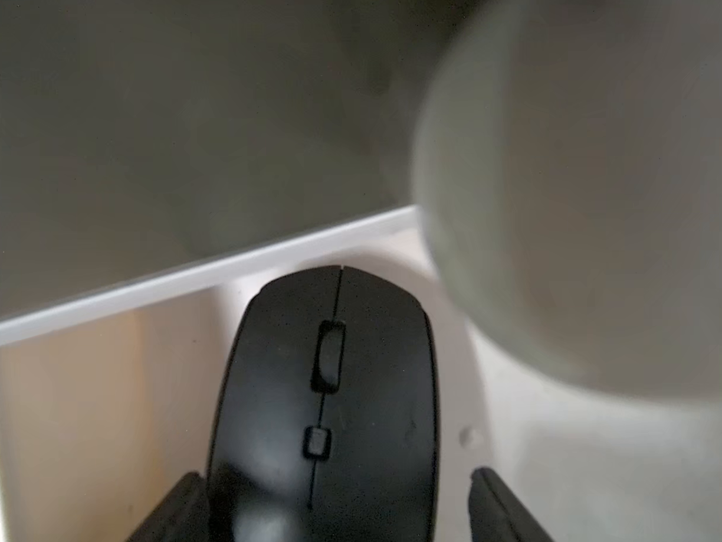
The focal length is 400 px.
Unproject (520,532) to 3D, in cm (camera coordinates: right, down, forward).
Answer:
(2.9, 4.4, 7.5)

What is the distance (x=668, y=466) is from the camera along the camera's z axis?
11.6 cm

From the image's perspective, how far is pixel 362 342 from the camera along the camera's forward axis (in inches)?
3.88

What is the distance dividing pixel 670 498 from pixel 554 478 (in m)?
0.03

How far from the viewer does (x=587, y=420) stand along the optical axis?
0.12 metres

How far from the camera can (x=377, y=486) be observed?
0.09m

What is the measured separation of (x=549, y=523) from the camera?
0.11m

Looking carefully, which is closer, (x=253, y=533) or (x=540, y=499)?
(x=253, y=533)

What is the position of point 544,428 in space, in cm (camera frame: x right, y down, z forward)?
(5.1, 4.1, 11.6)

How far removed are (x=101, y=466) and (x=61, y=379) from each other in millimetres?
22

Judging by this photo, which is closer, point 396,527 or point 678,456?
point 396,527

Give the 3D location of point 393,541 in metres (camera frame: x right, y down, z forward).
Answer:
(0.007, 0.054, 0.086)

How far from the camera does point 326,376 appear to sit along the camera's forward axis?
94 mm

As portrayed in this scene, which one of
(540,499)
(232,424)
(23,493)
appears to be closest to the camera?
(23,493)

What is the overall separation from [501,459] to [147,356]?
0.11 metres

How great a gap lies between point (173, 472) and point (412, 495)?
0.07 m

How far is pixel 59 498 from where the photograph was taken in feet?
0.25

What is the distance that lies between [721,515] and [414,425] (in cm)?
9.0

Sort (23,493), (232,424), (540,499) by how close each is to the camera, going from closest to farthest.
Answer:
(23,493) → (232,424) → (540,499)

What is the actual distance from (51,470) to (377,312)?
78 millimetres

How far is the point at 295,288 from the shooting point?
102 millimetres

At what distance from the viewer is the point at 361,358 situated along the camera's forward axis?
97 millimetres
